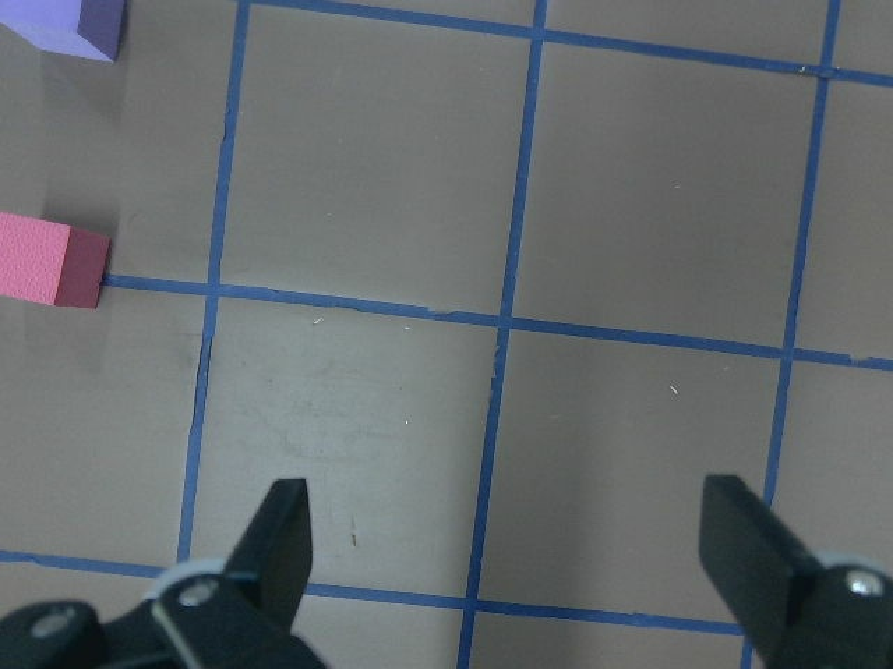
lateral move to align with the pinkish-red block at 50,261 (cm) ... left 31.0
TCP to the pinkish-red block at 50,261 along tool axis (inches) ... 12.3
